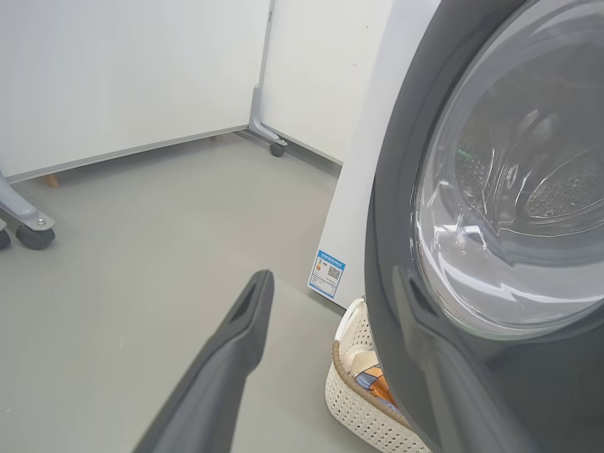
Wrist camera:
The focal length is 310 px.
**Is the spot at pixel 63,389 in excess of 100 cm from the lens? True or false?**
False

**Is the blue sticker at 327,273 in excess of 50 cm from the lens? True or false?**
True

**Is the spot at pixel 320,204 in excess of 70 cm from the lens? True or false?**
True

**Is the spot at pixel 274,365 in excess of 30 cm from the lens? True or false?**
True

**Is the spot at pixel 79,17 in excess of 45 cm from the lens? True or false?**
True

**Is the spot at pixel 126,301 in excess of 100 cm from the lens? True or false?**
False

